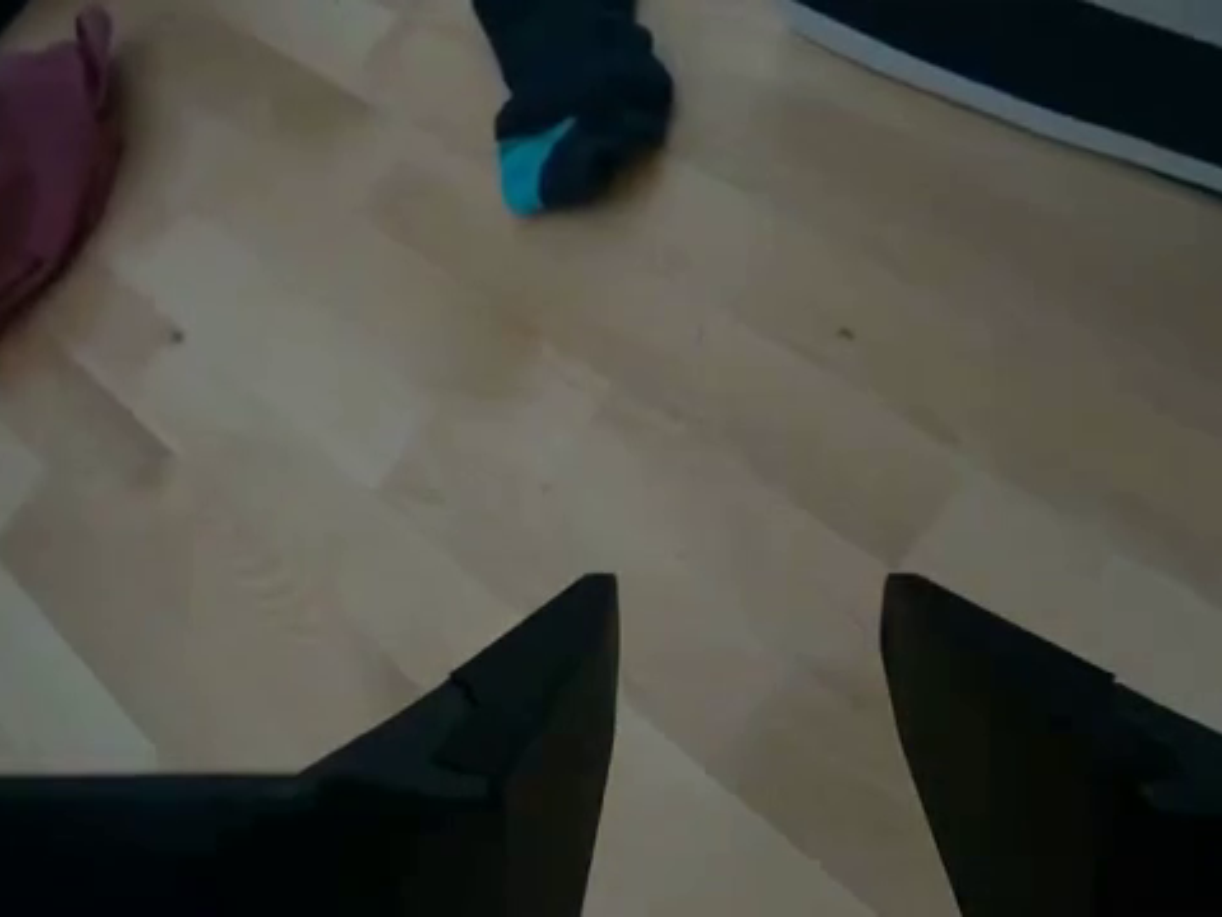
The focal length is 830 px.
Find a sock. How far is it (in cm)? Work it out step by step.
Position in the image: (581, 118)
Edges: (503, 108), (671, 81)
Span in the image = √((671 - 503)² + (108 - 81)²) = 170 px
True span ≈ 6.9 cm
Distance from the camera = focal length × true span / span in the image = 830 × 6.9 / 170 = 33.7 cm
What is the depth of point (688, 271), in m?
0.307
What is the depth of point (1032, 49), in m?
0.289
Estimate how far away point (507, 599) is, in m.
0.292
